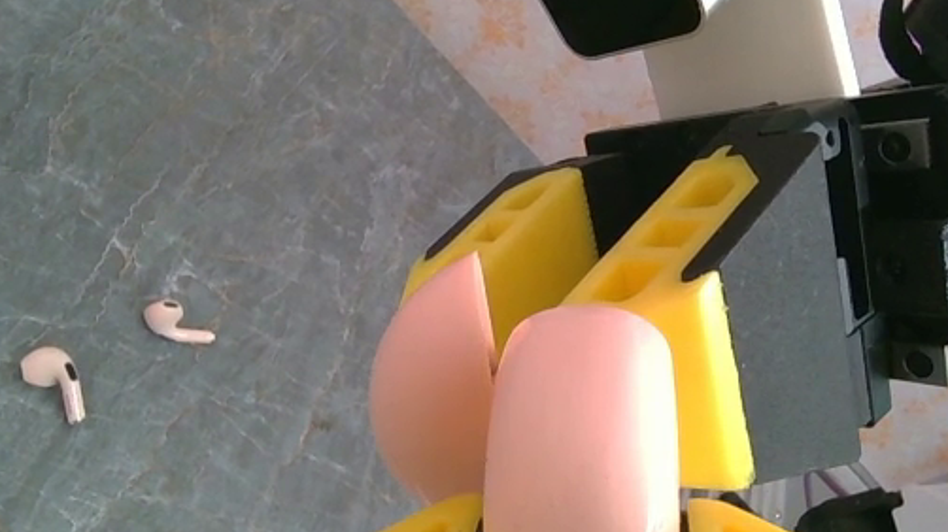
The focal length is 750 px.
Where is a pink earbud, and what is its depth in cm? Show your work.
Pixel: (161, 314)
Edge pixels: (151, 304), (196, 345)
Size in the image = sqrt((196 - 151)^2 + (345 - 304)^2) = 61 px
Actual size ≈ 2.7 cm
Depth = focal length * actual size / size in the image = 750 * 2.7 / 61 = 33.2 cm
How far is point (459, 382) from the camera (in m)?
0.110
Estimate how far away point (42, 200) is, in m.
0.334
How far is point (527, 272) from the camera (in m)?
0.148
